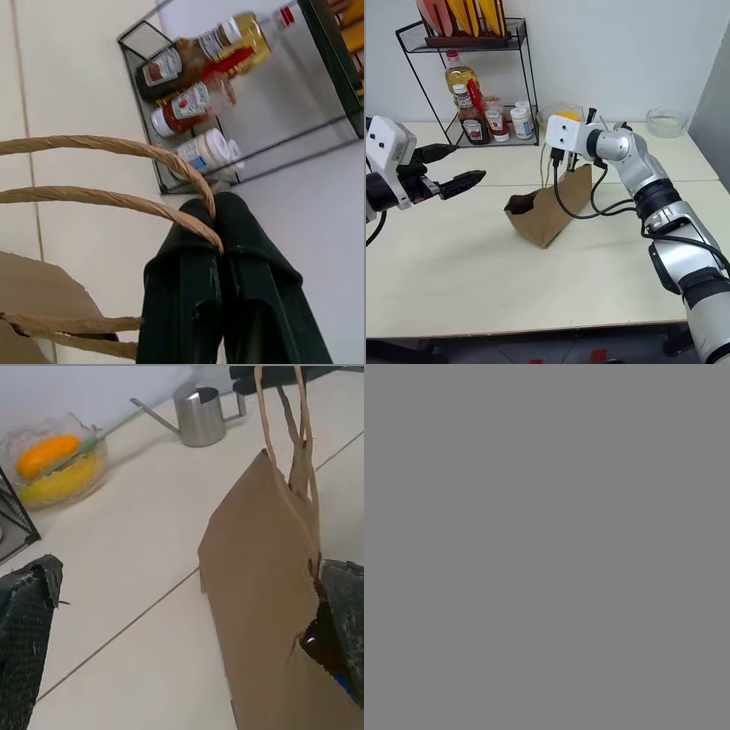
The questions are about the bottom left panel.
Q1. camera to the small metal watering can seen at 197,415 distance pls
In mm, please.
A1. That's 579 millimeters.

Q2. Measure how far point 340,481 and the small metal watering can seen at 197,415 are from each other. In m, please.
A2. My estimate is 0.235 meters.

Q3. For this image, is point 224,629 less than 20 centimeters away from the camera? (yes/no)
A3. no

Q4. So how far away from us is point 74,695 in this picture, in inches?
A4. 12.8 inches from the camera.

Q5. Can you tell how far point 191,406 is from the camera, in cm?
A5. The camera is 57.2 centimeters from point 191,406.

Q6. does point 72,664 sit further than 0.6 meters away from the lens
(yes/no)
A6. no

